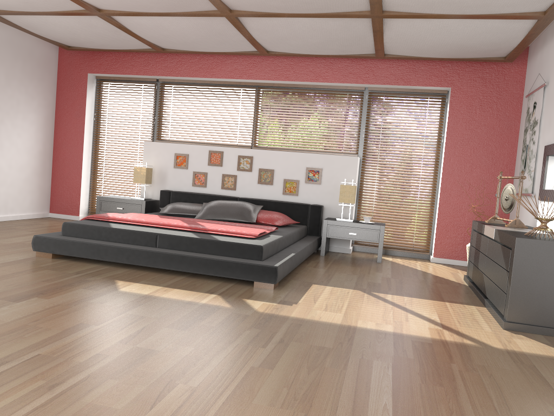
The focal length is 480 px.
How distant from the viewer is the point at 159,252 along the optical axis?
152 inches

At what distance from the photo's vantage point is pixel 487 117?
562 cm

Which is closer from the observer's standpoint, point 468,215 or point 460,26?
point 460,26

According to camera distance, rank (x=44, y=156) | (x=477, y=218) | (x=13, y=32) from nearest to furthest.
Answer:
1. (x=477, y=218)
2. (x=13, y=32)
3. (x=44, y=156)

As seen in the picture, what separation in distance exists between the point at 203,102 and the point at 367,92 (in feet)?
7.37

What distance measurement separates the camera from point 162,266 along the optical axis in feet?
12.7

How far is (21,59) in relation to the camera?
6.25 metres

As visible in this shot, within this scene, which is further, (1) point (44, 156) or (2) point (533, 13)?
(1) point (44, 156)

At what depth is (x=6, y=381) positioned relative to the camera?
5.99 ft

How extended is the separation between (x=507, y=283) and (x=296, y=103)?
12.6 feet

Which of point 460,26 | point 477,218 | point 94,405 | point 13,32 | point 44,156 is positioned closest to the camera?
point 94,405

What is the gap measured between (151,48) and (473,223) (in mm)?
4462

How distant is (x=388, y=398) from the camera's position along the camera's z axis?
1.96 meters

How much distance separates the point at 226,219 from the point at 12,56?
3538mm

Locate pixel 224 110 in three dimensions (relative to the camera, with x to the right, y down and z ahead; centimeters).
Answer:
(-71, -132, 653)

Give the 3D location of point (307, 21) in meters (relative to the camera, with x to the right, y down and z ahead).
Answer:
(0.29, -1.77, 4.56)

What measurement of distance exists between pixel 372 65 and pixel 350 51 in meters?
0.57

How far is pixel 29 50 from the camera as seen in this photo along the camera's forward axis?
6361 millimetres

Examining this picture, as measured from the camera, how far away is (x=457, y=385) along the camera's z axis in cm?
215

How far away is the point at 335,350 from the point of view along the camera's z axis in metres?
2.48

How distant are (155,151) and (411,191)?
3428mm

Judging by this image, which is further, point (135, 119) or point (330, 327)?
point (135, 119)

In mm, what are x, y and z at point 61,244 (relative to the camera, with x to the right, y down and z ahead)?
(-1829, 305, 4070)
